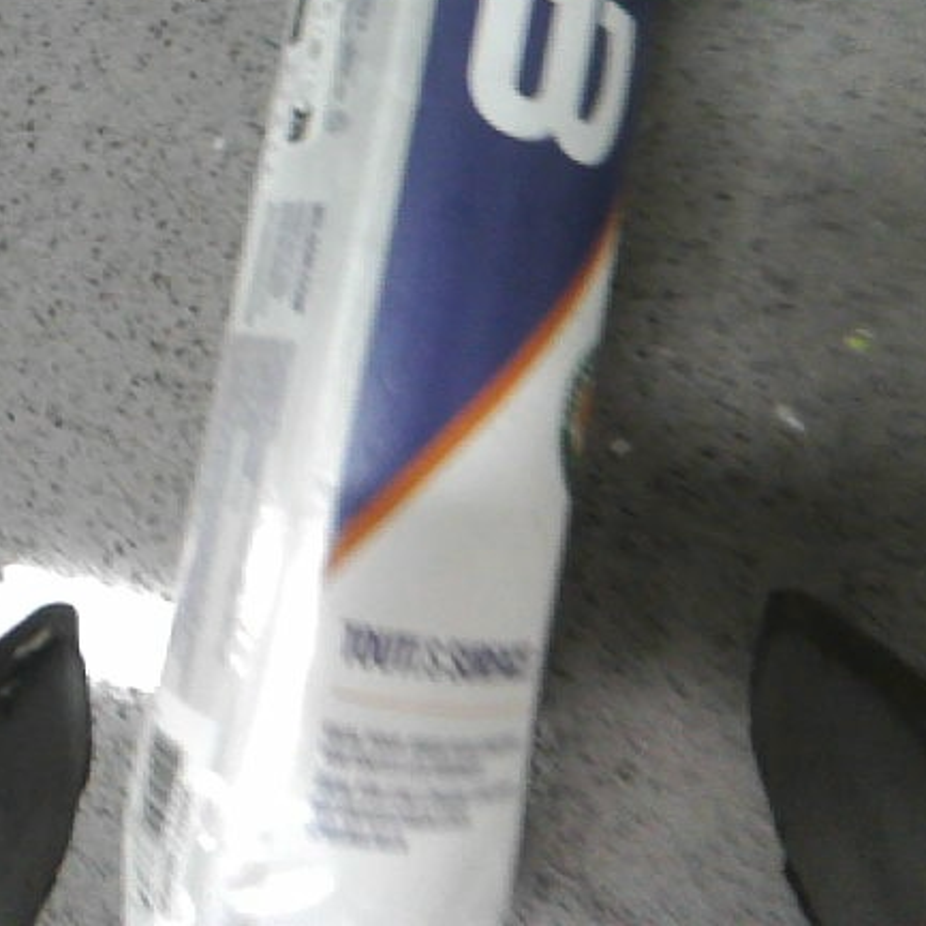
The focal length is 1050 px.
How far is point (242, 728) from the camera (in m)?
0.180
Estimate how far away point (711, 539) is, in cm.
24.0
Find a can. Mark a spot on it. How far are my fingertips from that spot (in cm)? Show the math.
Where the fingertips would meet: pixel (447, 677), depth ≈ 11.7 cm
Can: pixel (330, 777), depth ≈ 17.7 cm
Ahead = object depth - fingertip depth = 17.7 - 11.7 = 6.0 cm
Right of the fingertips ≈ -1.8 cm
Down from the fingertips ≈ 3.3 cm
Distance = √(ahead² + right² + down²) = √(6.0² + (-1.8)² + 3.3²) = 7.1 cm
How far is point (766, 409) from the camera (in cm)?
24.1
